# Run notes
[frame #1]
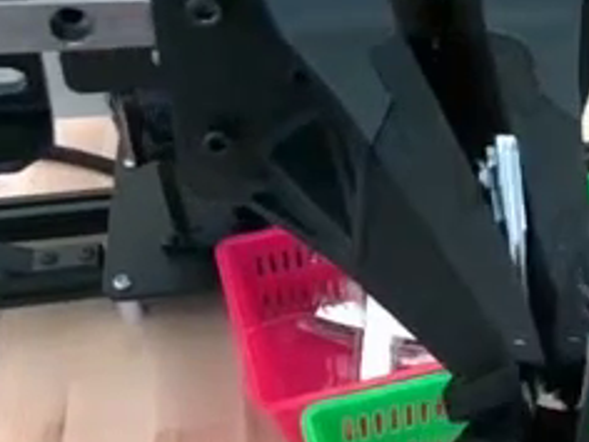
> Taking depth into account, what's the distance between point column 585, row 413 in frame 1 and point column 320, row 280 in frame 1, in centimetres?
36.6 cm
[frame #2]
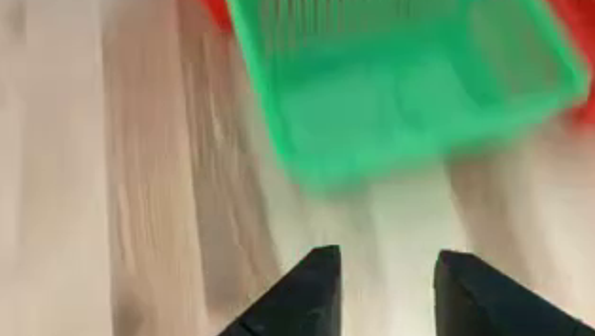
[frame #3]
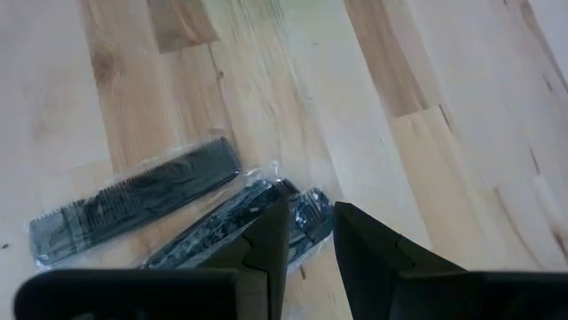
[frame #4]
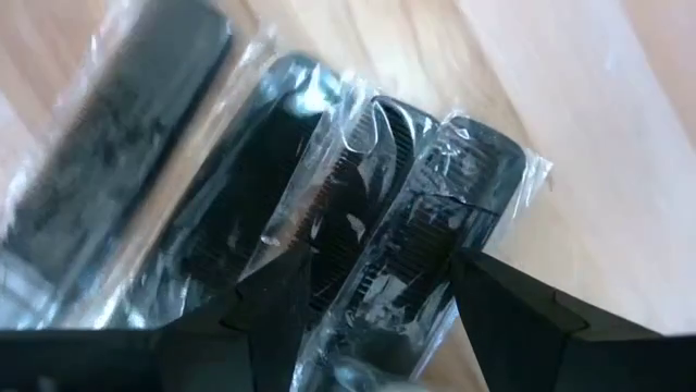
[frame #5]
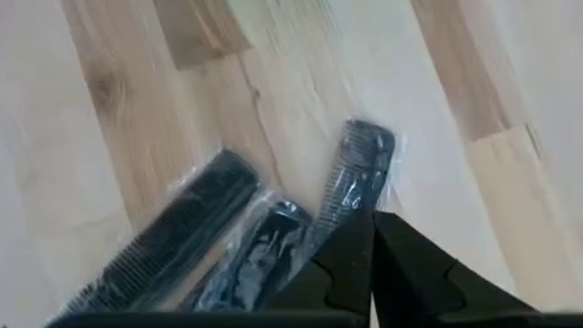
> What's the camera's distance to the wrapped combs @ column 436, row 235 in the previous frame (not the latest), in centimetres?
10.3 cm
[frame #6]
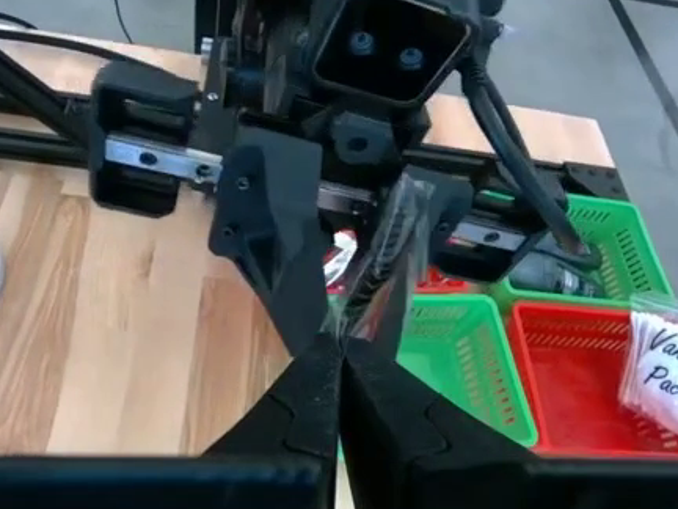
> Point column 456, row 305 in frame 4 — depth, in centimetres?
10.6 cm
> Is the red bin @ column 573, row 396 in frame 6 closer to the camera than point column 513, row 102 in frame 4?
no
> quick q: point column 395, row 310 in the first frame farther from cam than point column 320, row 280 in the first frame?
no
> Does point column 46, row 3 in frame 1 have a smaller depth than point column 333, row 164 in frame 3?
yes
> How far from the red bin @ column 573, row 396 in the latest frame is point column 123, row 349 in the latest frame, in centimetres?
36.6 cm
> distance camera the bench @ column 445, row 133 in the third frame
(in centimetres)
18.9 cm
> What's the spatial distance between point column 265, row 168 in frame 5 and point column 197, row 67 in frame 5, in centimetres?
6.3 cm
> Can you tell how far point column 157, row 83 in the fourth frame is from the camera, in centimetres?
10.0 cm
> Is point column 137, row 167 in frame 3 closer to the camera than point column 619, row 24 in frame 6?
yes
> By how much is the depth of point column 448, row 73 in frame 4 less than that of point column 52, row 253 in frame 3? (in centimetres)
6.2 cm
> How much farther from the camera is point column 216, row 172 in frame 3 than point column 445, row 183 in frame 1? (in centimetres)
7.6 cm
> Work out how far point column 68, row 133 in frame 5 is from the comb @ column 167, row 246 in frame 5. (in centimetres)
7.4 cm
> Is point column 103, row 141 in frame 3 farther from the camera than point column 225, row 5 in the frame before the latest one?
no
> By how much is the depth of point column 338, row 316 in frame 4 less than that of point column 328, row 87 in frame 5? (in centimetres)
11.8 cm
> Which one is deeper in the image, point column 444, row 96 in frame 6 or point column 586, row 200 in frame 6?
point column 444, row 96 in frame 6
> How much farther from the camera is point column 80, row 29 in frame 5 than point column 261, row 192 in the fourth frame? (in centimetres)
12.1 cm
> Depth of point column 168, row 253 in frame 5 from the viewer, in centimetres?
21.5 cm
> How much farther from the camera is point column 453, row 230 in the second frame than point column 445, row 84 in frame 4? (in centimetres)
20.8 cm
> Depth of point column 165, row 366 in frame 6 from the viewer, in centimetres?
36.9 cm
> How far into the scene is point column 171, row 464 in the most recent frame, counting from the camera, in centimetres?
3.4 cm
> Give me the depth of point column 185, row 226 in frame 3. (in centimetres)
17.2 cm
